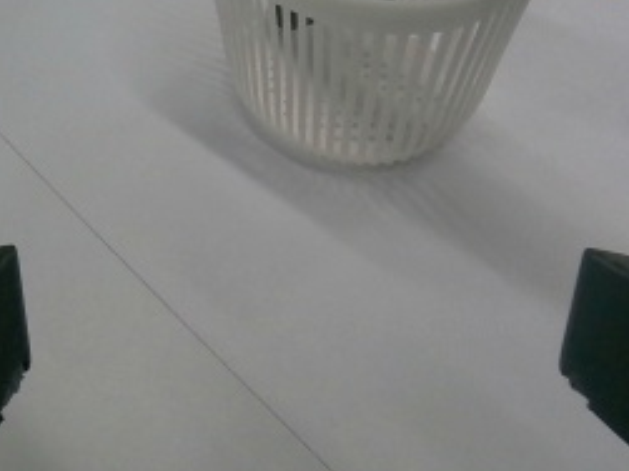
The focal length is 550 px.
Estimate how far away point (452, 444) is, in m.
0.191
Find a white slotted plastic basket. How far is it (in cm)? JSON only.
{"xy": [369, 71], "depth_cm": 19.8}
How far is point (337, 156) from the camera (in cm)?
24.5
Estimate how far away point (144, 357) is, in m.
0.219
